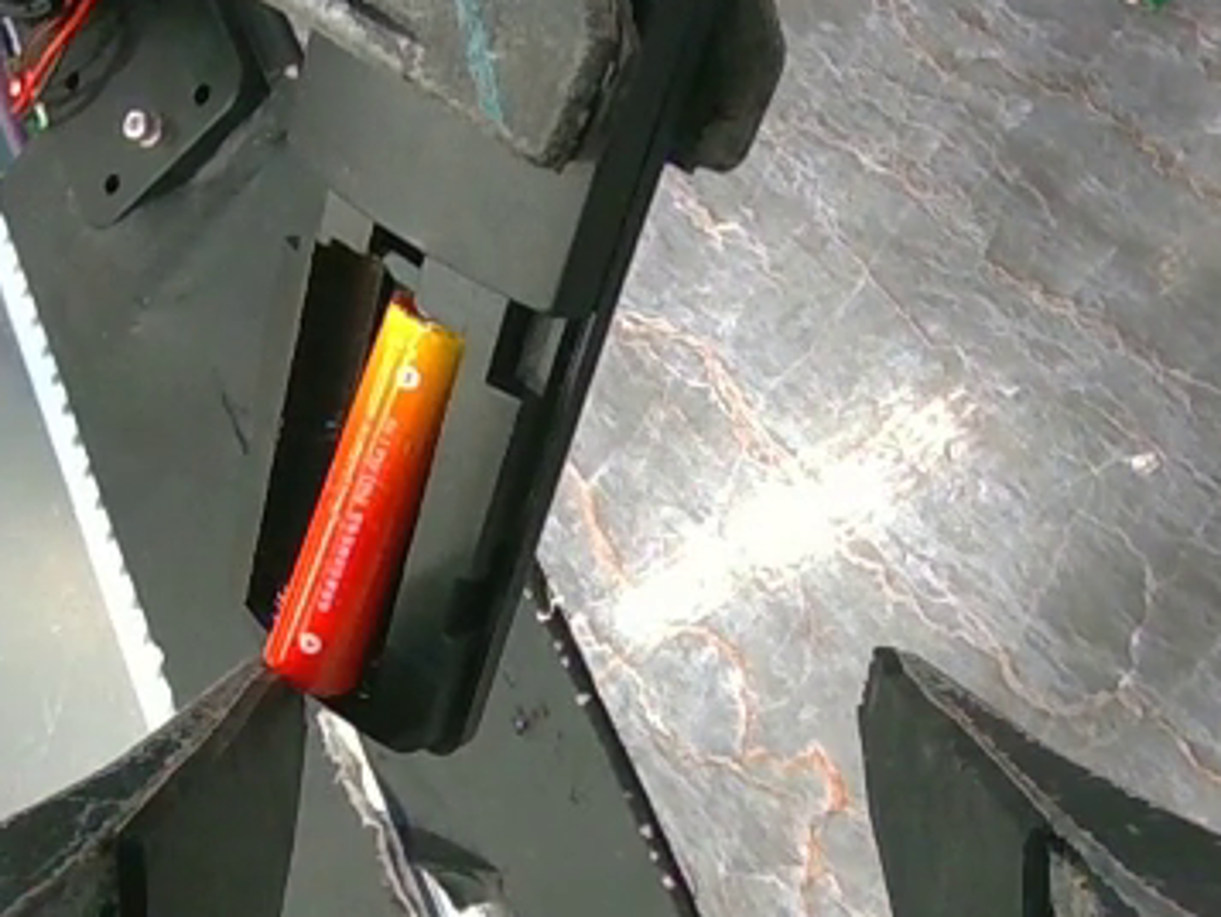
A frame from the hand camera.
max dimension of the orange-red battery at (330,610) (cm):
4
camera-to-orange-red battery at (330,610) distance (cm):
14
